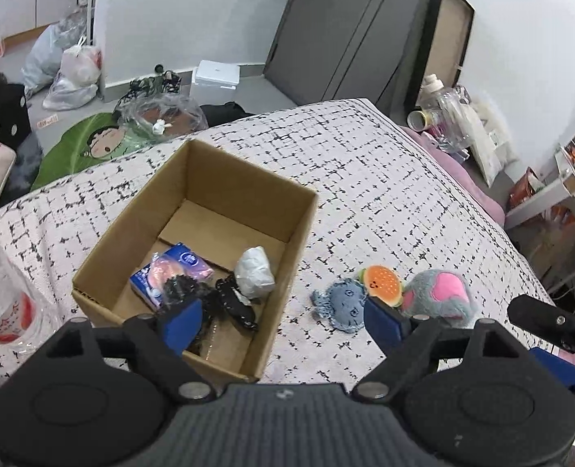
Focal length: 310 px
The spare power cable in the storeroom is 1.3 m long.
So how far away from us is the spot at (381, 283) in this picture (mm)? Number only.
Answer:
342
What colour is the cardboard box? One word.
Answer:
Brown
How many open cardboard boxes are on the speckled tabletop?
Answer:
Just one
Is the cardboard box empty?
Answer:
No, there are several items inside it.
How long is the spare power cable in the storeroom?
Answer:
1.3 m
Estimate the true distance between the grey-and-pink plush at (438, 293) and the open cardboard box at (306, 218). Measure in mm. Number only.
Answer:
176
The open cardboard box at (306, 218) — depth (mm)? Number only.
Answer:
301
